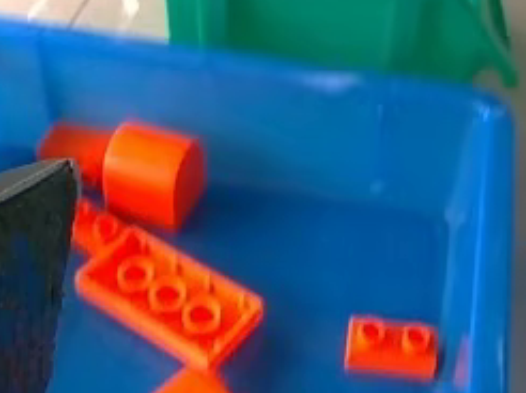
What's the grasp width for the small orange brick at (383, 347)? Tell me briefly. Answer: Around 1.7 centimetres, I'd say.
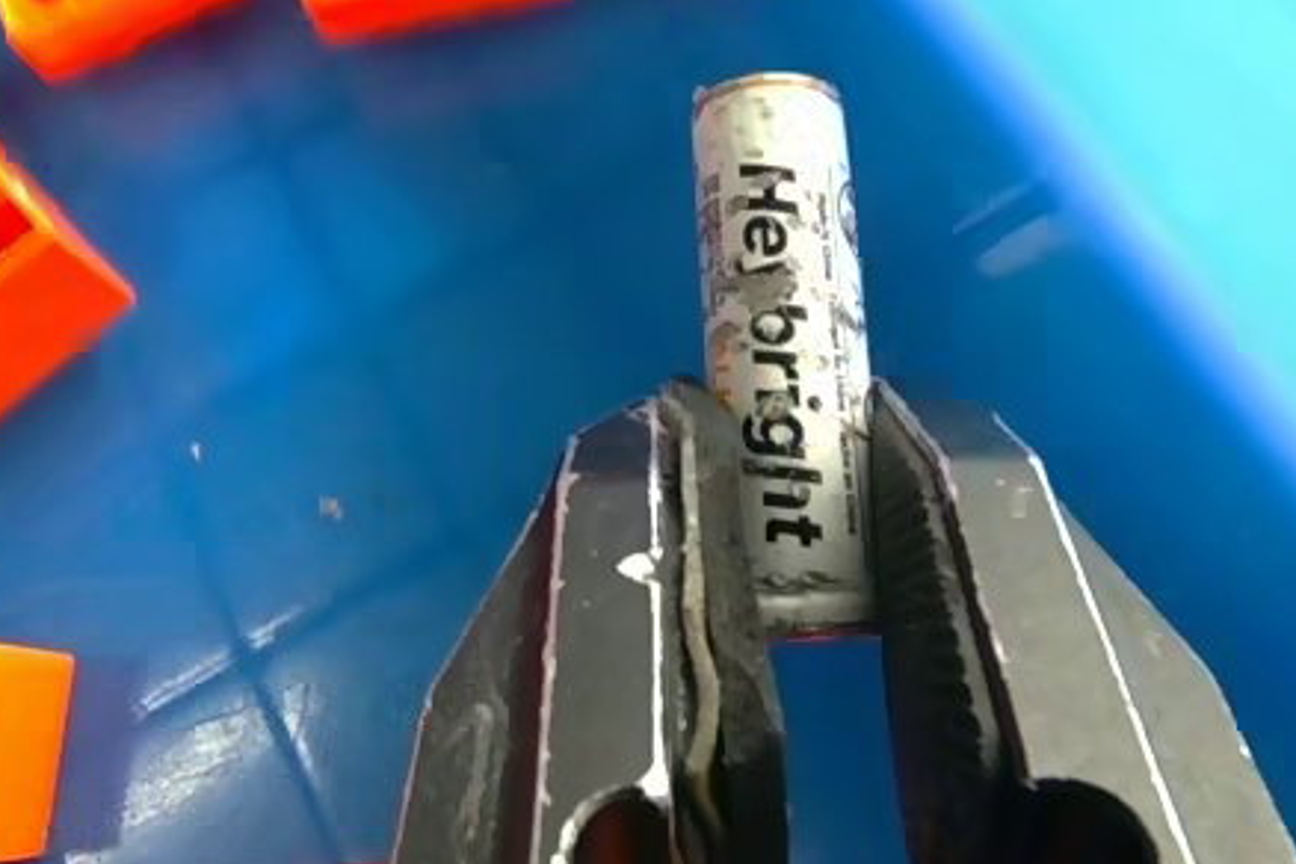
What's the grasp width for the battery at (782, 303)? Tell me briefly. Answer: Around 1.4 centimetres, I'd say.
